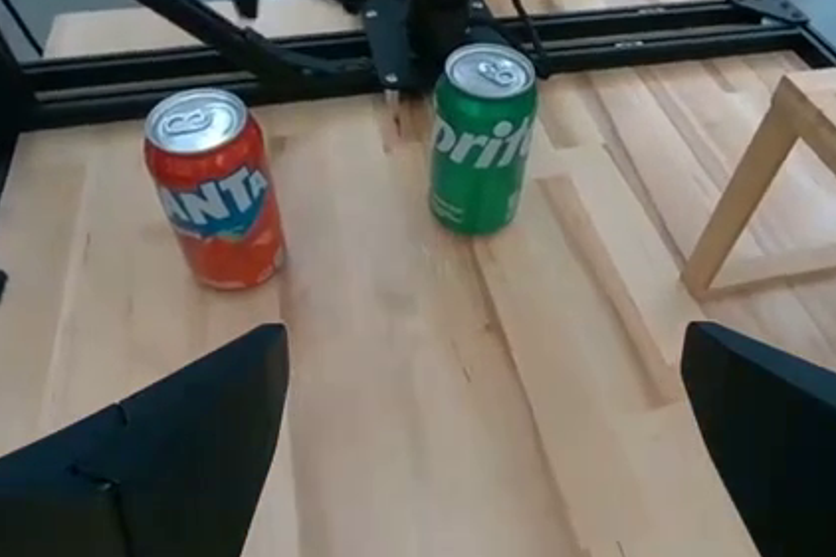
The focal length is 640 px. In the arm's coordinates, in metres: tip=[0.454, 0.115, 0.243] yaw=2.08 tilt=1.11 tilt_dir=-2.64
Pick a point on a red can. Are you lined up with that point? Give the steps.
Red can: pixel (203, 145)
Going straight down, the gripper lands: below the picture
Gap right in the picture ≈ -0.131 m
Gap up in the picture ≈ 0.205 m
Picture right, in the arm's axes = (cos(yaw), sin(yaw)) = (cos(2.08), sin(2.08)) = (-0.487, 0.873)
Picture up, in the arm's axes = (-sin(yaw), cos(yaw)) = (-0.873, -0.487)
Move = gap right × picture right + gap up × picture up = -0.131 × (-0.487, 0.873) + 0.205 × (-0.873, -0.487) = (-0.115, -0.214) m
New position = tip + move = (0.454, 0.115) + (-0.115, -0.214) = (0.339, -0.099) m
Length of the move = √((-0.115)² + (-0.214)²) = 0.243 m
Lined up (within 0.02 m)? 0.243 ≥ 0.02, so no
